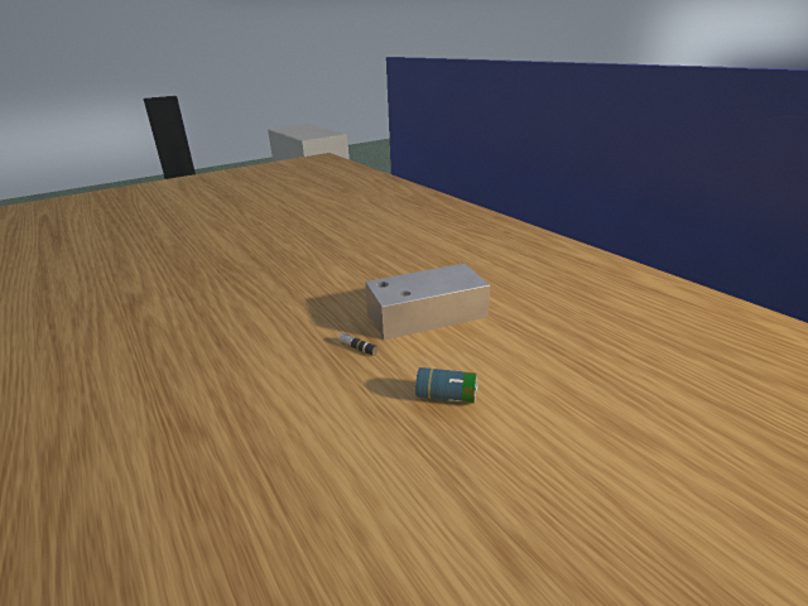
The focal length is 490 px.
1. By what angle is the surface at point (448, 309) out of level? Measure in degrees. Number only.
90
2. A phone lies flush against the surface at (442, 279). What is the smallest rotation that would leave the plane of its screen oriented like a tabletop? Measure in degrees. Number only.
0
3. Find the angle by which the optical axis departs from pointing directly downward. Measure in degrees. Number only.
61
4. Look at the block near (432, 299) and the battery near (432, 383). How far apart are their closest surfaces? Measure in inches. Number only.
3.3
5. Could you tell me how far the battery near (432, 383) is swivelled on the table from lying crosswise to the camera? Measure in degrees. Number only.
12
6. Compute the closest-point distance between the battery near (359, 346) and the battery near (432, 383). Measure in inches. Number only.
2.5
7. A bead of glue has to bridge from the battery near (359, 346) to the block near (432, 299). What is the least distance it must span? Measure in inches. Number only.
0.8
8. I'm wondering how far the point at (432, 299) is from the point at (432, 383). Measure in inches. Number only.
4.7
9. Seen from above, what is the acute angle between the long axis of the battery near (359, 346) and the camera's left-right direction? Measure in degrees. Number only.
35
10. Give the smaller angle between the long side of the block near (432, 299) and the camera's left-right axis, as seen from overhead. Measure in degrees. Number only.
20
